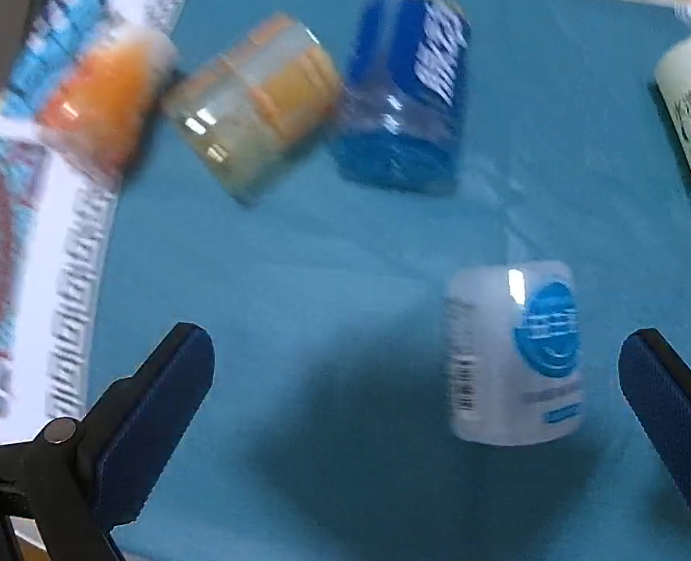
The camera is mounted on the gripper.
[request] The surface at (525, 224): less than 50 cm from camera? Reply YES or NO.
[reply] YES.
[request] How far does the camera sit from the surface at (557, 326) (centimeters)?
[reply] 18.1 cm.
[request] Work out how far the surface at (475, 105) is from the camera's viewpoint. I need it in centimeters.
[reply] 26.1 cm.
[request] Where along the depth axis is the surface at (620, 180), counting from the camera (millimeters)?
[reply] 250 mm.
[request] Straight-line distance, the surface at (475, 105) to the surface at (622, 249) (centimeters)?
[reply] 12.3 cm.
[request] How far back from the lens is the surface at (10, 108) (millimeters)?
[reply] 279 mm.
